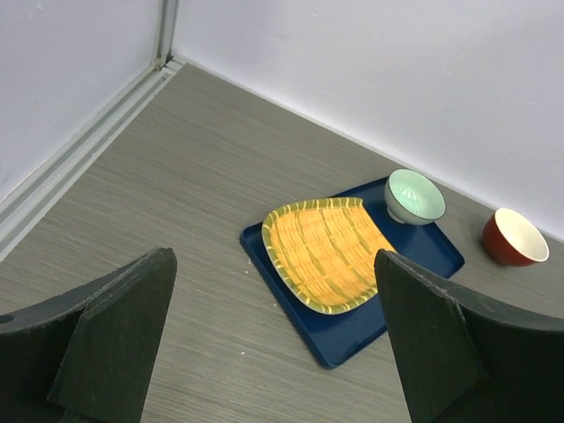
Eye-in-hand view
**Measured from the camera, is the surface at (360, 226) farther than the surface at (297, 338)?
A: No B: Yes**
B: Yes

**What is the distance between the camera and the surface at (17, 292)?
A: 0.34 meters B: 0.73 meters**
A: 0.34 meters

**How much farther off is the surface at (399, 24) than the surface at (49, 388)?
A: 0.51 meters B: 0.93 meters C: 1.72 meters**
A: 0.51 meters

